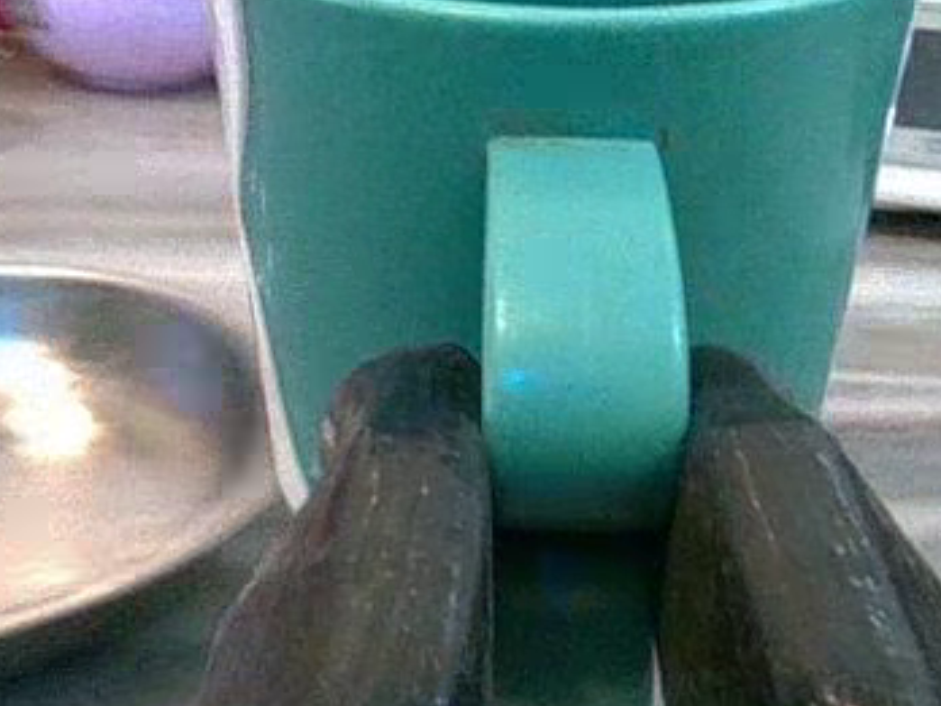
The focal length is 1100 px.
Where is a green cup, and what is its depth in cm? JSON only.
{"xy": [550, 166], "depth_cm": 9.2}
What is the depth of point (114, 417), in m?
0.27
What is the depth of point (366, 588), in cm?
6.3
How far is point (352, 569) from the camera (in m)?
0.06
